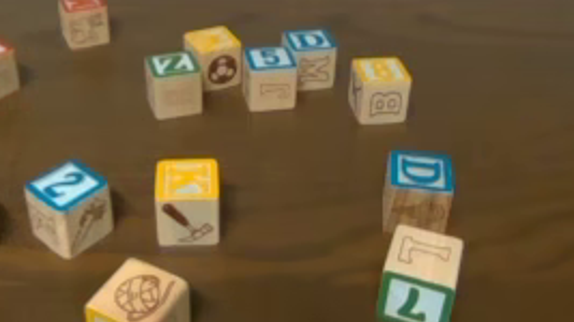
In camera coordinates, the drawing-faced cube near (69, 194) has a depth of 33 cm.
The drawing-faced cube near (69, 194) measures 4 cm across.
